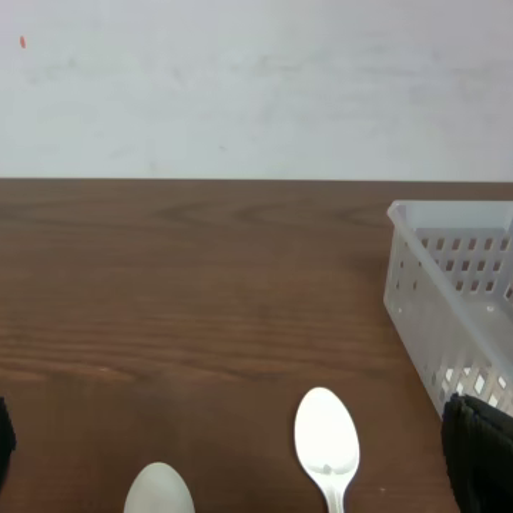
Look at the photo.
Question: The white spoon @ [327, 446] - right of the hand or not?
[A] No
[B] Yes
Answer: [B]

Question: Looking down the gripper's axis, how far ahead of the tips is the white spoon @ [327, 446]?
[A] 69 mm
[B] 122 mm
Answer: [B]

